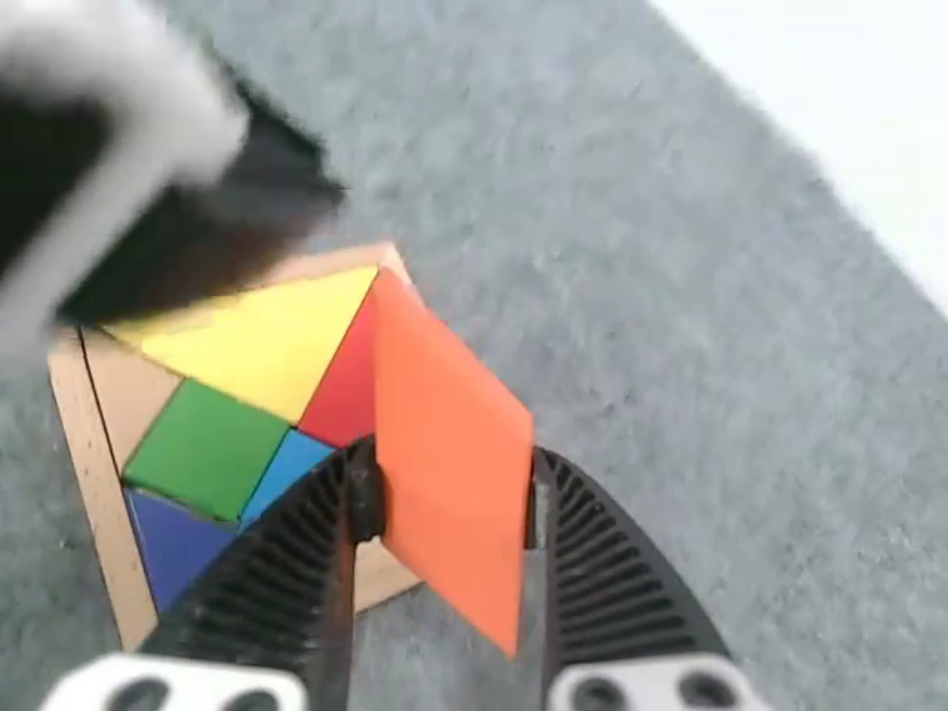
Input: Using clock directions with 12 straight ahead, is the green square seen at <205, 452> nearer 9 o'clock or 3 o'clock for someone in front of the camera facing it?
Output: 3 o'clock
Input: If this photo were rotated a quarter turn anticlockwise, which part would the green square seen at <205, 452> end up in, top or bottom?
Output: bottom
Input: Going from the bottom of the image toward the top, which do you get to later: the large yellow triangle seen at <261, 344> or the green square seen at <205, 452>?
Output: the large yellow triangle
